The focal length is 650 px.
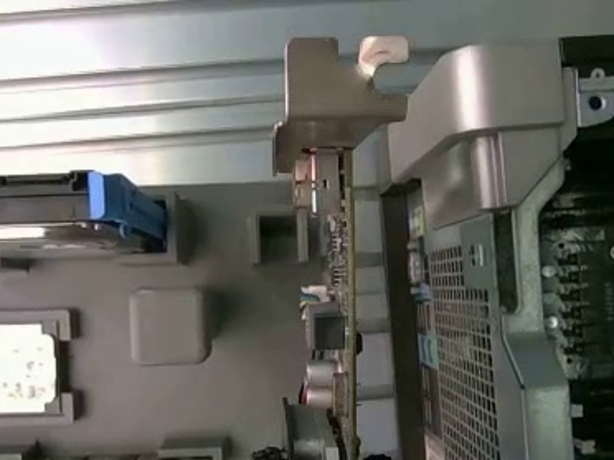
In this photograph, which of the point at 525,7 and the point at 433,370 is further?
the point at 525,7

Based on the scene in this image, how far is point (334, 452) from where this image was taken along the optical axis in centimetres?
14.1

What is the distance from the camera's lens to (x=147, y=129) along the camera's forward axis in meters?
0.39

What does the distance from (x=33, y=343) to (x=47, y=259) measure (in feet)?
0.16

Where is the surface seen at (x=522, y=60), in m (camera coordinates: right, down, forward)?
(0.073, -0.057, 0.227)

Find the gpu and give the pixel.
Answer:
(339, 281)

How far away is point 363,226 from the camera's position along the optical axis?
0.39 m

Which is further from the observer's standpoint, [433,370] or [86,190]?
[433,370]

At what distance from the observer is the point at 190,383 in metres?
0.37

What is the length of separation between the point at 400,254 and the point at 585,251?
0.11m

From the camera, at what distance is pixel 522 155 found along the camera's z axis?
22.9cm

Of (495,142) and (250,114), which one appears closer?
(495,142)

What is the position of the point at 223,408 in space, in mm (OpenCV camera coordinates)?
(-49, 105, 373)

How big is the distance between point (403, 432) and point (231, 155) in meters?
0.19

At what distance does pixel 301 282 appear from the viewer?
0.38 metres

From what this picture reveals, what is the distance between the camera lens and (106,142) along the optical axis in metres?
0.39

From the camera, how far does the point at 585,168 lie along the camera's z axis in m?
0.38

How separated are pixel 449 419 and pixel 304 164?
20.3cm
